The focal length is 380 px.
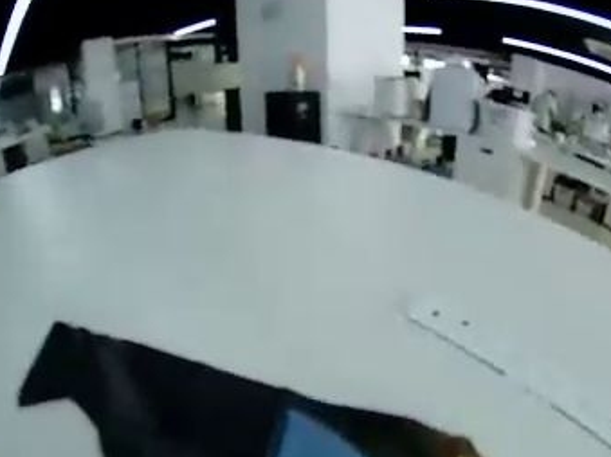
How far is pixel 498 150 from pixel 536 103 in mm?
3804

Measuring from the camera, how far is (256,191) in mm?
757

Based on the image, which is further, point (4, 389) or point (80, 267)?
point (80, 267)

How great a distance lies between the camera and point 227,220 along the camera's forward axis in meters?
0.611

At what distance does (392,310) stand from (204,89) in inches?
222.81

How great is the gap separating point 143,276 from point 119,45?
229.76 inches

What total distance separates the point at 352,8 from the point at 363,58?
1.212ft

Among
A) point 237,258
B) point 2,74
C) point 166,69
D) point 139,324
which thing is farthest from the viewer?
point 166,69

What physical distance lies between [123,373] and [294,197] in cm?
50.1

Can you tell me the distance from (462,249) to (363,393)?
357 millimetres

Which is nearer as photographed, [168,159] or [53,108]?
[168,159]

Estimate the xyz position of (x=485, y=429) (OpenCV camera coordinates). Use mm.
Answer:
(154, 151, 251)

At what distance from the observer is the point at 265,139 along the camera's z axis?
1332 mm

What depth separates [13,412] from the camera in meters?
0.223

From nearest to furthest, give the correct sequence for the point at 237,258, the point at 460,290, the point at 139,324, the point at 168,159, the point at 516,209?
the point at 139,324 → the point at 460,290 → the point at 237,258 → the point at 516,209 → the point at 168,159

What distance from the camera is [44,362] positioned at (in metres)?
0.277

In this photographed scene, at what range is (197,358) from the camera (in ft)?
1.020

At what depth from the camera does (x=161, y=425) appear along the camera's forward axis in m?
0.235

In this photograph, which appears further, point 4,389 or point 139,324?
point 139,324

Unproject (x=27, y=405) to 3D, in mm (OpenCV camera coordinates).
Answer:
(-239, 141, 234)

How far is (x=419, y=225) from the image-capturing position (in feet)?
2.074

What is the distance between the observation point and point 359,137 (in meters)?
2.584

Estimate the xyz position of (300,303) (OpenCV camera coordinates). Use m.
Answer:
(-0.005, 0.080, 0.401)
